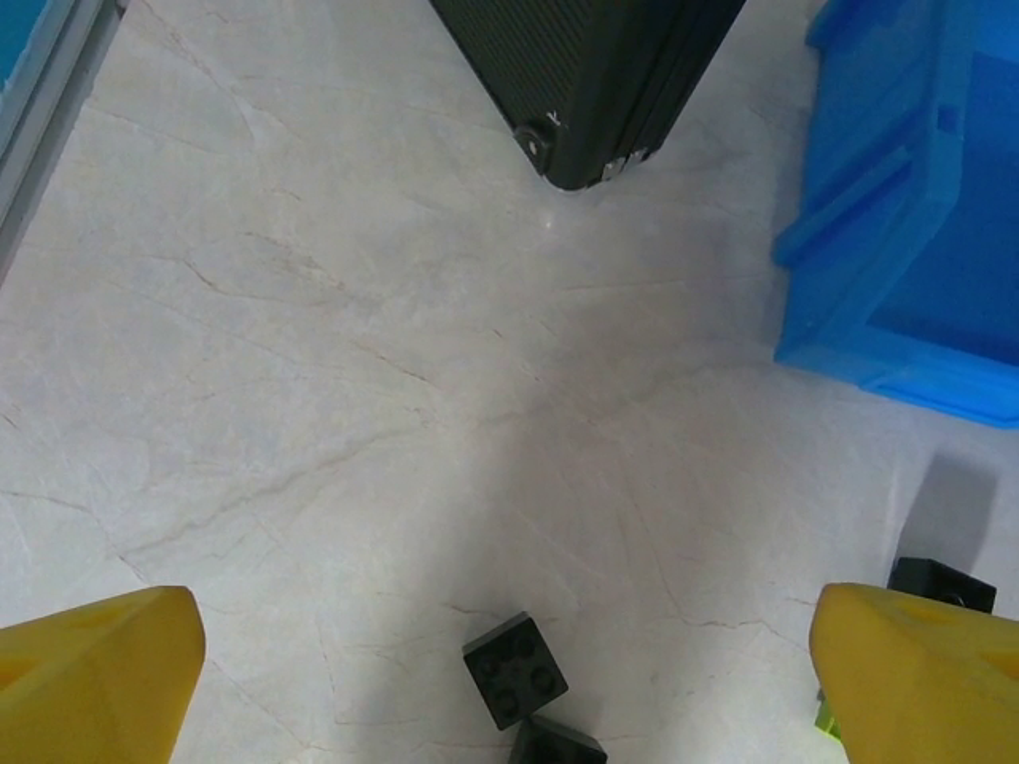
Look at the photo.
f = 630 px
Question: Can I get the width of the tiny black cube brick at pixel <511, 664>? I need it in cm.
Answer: 3.1 centimeters

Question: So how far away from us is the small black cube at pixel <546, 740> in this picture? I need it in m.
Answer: 0.236 meters

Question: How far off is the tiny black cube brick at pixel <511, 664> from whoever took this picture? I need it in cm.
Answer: 24.6 centimeters

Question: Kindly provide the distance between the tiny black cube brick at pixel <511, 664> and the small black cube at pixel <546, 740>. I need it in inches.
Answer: 1.2 inches

